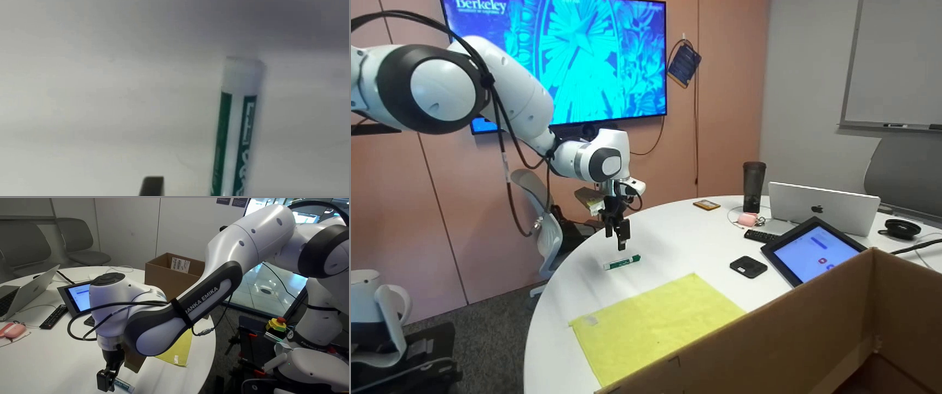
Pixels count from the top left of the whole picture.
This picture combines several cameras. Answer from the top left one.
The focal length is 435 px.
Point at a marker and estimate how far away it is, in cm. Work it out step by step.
Location: (230, 166)
Endpoints: (213, 164), (248, 168)
Apparent size = sqrt((248 - 213)**2 + (168 - 164)**2) = 35 px
Actual size ~ 2.0 cm
Depth = focal length * actual size / apparent size = 435 * 2.0 / 35 = 24.9 cm
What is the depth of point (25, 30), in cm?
21.4
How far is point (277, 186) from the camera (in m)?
0.245
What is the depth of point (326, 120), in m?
0.235
